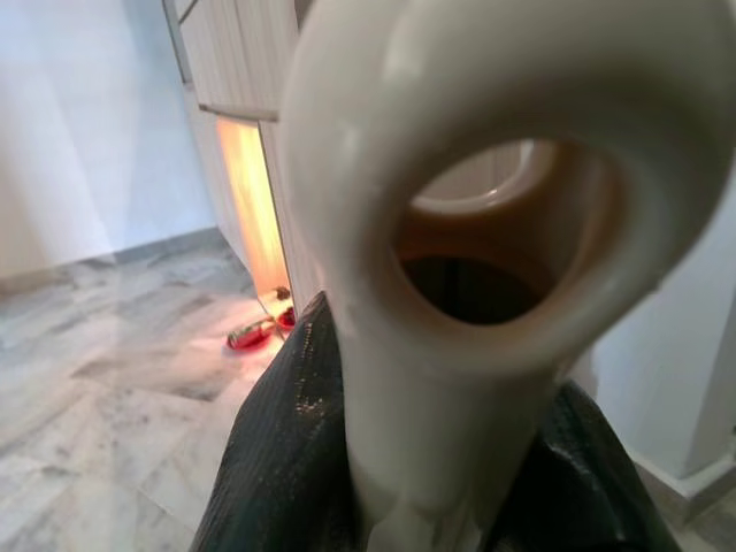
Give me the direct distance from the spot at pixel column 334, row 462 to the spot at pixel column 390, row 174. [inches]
About 1.4in apart.
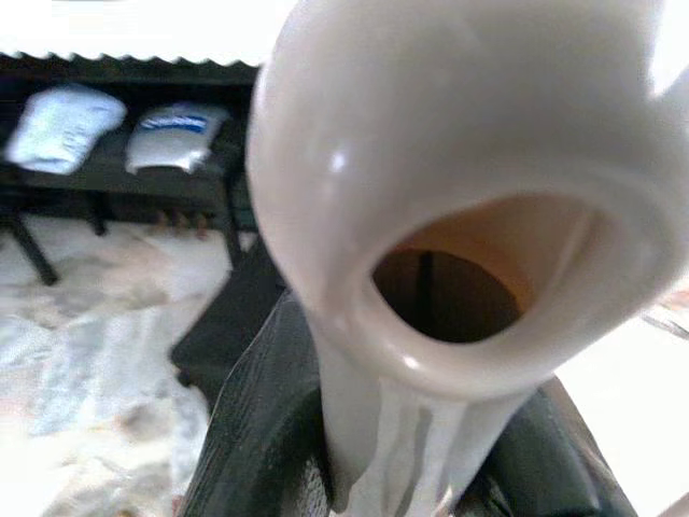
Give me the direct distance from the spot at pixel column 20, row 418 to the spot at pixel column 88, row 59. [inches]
About 30.5in apart.
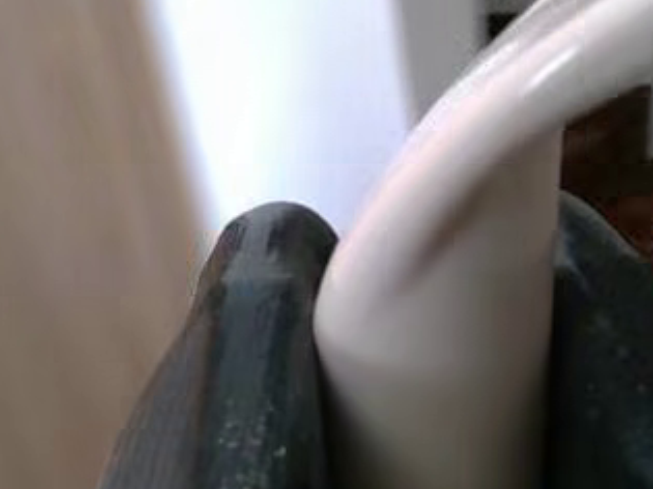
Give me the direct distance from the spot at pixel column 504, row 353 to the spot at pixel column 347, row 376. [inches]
About 0.5in apart.
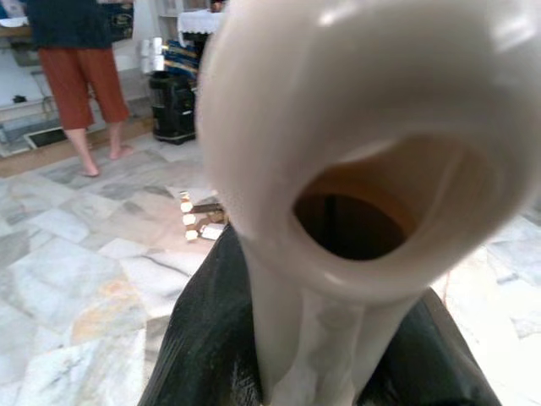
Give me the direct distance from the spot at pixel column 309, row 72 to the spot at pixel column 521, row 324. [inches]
About 47.9in apart.
